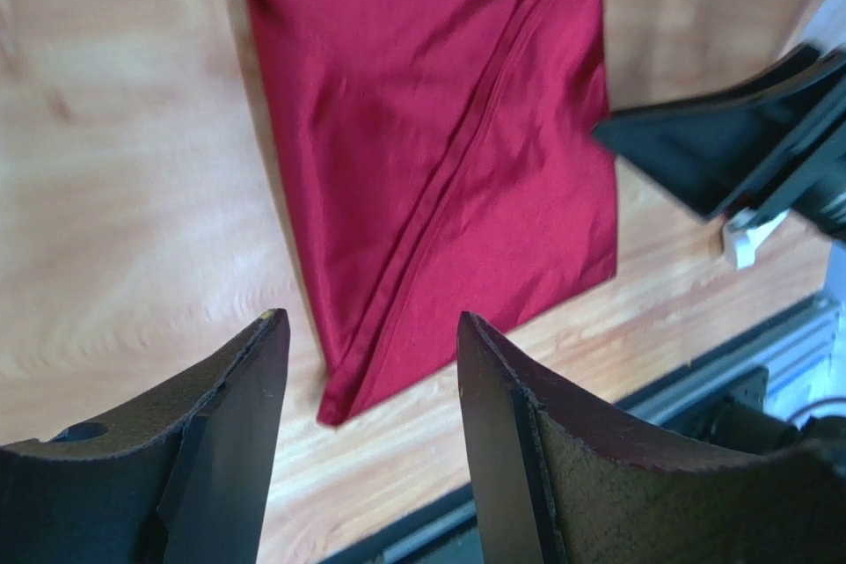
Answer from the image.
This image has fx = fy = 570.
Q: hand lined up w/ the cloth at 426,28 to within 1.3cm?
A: No
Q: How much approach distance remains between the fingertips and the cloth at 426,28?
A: 18.9cm
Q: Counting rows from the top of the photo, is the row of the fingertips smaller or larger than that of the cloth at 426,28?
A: Larger
